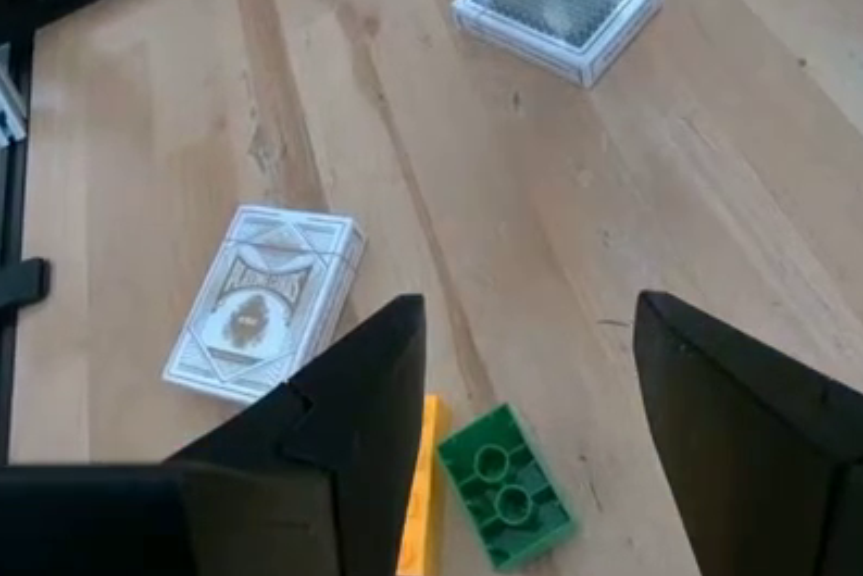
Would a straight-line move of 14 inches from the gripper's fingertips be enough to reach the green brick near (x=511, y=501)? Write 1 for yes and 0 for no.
1
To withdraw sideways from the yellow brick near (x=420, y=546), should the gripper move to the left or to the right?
Right.
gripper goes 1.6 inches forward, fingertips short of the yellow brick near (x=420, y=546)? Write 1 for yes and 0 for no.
1
